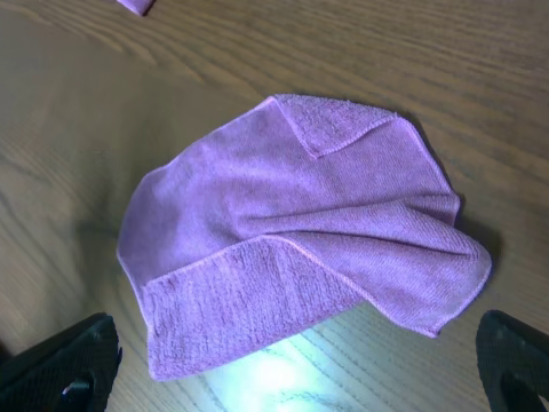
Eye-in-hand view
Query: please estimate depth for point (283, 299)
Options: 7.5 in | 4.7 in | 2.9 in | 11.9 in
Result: 11.9 in
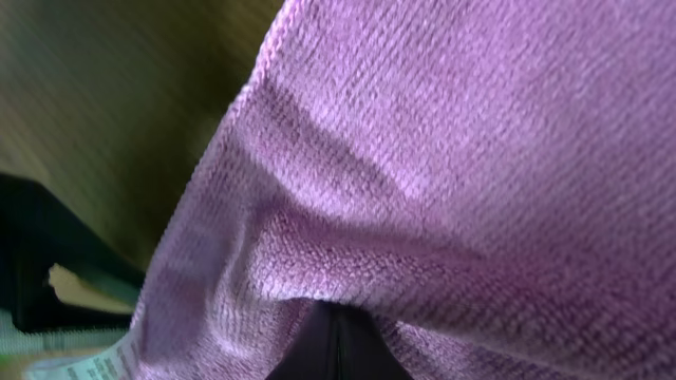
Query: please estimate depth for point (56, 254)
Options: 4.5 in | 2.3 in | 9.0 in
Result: 4.5 in
